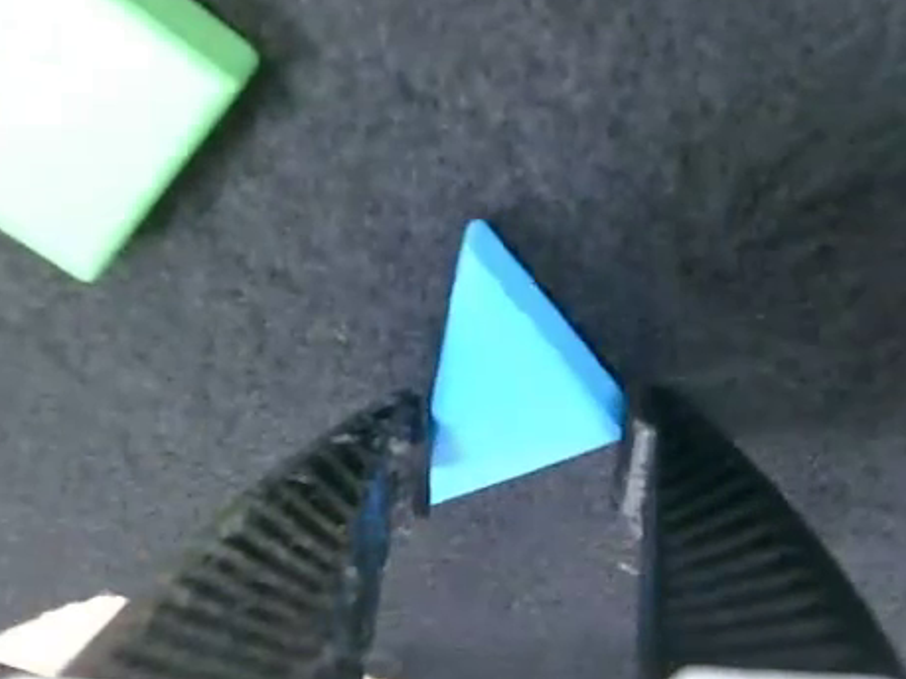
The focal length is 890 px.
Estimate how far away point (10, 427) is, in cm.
15.1
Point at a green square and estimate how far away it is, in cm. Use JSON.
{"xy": [38, 77], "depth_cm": 9.6}
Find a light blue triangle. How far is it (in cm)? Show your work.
Position in the image: (516, 376)
Endpoints: (440, 361), (603, 366)
Apparent span = sqrt((603 - 440)**2 + (366 - 361)**2) = 163 px
Physical span ~ 2.3 cm
Distance = focal length * physical span / apparent span = 890 * 2.3 / 163 = 12.6 cm
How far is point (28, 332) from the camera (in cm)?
13.6
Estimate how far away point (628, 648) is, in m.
0.177
